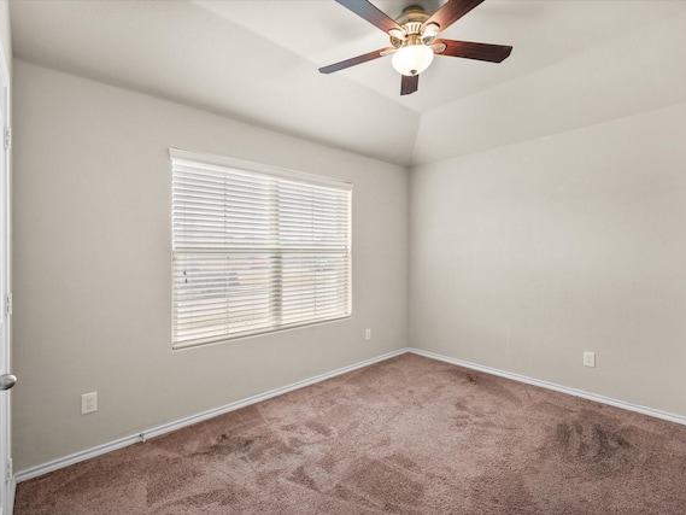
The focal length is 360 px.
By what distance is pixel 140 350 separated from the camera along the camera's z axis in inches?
98.4

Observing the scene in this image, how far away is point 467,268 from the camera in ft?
13.0

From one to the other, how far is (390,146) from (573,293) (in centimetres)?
231

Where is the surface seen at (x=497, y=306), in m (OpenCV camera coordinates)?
(1.60, 0.51, 3.70)

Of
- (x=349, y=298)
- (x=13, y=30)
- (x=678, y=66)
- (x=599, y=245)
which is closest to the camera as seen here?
(x=13, y=30)

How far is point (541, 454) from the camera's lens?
2.26 metres

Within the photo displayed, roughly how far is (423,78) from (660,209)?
2.10 meters

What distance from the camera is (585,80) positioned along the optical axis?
8.84 ft

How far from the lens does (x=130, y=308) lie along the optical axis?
97.0 inches

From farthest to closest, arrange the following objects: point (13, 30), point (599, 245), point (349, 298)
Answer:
point (349, 298), point (599, 245), point (13, 30)

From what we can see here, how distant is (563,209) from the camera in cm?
323

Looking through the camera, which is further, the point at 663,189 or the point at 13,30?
the point at 663,189

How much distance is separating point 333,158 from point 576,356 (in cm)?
293

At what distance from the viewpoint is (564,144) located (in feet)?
10.5

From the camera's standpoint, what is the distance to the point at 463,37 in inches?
92.1

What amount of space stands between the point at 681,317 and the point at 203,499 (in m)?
3.45

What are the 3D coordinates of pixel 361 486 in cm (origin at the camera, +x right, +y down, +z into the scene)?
(10, 127, 199)

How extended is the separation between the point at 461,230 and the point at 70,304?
11.6 ft

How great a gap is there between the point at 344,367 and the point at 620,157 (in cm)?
314

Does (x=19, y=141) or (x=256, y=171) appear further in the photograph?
(x=256, y=171)

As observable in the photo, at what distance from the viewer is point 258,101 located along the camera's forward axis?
2830mm

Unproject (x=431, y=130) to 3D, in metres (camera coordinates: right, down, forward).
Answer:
(0.93, -1.34, 3.78)

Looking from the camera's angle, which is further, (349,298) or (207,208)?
(349,298)
